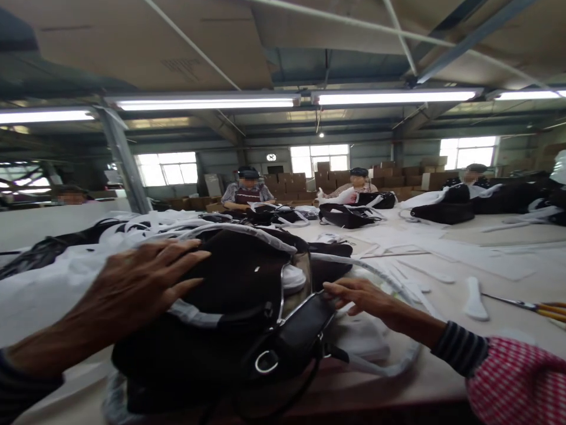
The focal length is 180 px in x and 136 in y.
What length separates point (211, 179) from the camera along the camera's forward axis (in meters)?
7.349

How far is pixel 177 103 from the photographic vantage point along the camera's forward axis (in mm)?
1282

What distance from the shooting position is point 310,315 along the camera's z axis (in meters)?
0.269

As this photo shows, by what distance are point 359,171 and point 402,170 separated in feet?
19.308

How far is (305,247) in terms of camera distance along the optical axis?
454mm

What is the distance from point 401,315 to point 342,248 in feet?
1.040

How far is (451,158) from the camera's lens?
6204 mm

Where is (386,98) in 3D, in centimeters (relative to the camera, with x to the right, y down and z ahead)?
(69.1, -100.7, 113.4)

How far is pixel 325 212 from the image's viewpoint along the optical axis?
1080 mm

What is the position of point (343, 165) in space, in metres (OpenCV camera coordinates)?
(1.987, -2.043, 5.748)

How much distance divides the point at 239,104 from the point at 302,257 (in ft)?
4.707

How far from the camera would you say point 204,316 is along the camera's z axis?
0.284 m

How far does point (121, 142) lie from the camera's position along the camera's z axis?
1.330m

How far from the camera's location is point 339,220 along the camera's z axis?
1002 mm

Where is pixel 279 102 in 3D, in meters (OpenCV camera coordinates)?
(-0.018, -0.961, 1.223)
